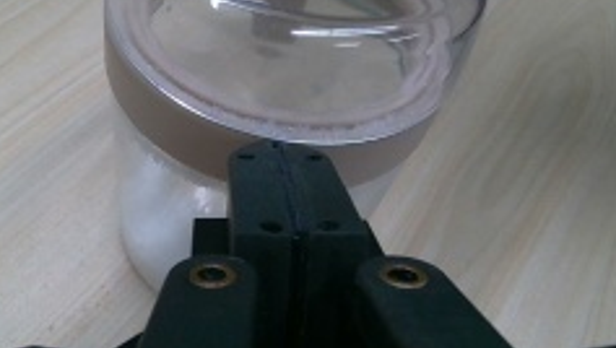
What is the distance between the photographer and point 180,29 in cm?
12.3

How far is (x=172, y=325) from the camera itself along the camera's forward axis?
0.06 meters

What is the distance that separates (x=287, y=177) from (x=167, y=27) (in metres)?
0.05

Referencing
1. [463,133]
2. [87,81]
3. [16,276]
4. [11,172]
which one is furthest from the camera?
[463,133]

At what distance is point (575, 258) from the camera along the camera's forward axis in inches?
8.94

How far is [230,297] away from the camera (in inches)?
2.79

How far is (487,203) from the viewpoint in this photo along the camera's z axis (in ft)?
0.77

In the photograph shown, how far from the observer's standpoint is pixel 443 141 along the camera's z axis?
24.8 centimetres

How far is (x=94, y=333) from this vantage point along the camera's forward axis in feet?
0.54

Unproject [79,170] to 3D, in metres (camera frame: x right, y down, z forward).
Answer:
(-0.083, -0.001, 0.196)

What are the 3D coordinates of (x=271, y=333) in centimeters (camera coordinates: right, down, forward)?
(-0.6, 2.4, 8.5)

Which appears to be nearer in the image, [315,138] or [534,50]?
[315,138]

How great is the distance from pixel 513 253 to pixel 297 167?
0.15m

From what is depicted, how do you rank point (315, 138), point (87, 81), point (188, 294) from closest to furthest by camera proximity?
1. point (188, 294)
2. point (315, 138)
3. point (87, 81)

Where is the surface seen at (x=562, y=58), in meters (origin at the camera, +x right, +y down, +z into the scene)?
(0.127, -0.058, 0.304)

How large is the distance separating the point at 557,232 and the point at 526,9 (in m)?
0.15

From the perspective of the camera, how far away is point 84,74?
0.22 m

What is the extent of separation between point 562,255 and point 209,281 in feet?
0.61

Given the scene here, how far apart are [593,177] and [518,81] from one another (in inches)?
2.28

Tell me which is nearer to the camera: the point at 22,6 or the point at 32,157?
the point at 32,157

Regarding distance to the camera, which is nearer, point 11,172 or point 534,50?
point 11,172

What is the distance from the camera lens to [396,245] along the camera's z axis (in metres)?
0.21

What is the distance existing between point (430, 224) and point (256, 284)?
0.15 m
